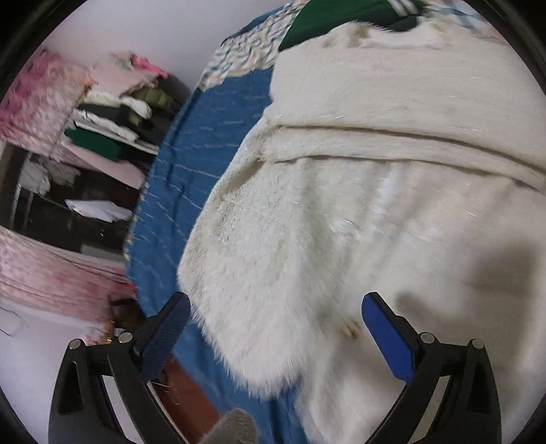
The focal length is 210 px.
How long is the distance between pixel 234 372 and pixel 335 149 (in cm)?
25.5

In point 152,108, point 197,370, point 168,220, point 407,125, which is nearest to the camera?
point 407,125

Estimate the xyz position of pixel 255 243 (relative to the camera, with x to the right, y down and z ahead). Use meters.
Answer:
(-0.020, 0.013, 0.227)

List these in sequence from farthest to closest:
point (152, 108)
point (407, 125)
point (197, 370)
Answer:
point (152, 108), point (197, 370), point (407, 125)

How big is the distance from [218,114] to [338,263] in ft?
1.532

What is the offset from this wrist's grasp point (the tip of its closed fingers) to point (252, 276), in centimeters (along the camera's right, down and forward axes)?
(-2.2, 1.2, 8.1)

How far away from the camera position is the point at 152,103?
1174 millimetres

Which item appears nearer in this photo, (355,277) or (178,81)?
(355,277)

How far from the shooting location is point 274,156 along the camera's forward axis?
25.0 centimetres

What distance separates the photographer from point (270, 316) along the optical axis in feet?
0.588

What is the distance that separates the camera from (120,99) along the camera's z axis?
3.232ft

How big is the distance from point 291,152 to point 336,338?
0.199 meters

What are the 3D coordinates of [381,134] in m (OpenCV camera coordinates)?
(0.104, -0.093, 0.168)

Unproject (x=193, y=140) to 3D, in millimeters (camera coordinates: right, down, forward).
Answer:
(-215, -243, 496)

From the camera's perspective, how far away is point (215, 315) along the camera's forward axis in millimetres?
224

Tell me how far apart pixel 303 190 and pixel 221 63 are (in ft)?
2.793

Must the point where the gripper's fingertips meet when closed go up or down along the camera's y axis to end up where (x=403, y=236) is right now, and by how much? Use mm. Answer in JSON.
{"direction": "up", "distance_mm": 31}

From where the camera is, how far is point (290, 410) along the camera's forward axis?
13.8cm

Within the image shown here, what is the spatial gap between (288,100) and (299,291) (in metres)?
0.244

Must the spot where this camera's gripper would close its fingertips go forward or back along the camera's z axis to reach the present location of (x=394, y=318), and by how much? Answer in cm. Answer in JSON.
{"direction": "back", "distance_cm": 5.1}

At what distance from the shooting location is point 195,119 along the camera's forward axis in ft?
1.838

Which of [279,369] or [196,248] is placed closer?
[279,369]

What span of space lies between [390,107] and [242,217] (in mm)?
215

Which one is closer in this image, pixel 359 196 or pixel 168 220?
pixel 359 196

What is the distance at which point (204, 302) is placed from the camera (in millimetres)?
243

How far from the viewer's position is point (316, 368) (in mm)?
135

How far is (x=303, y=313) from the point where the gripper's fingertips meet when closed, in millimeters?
52
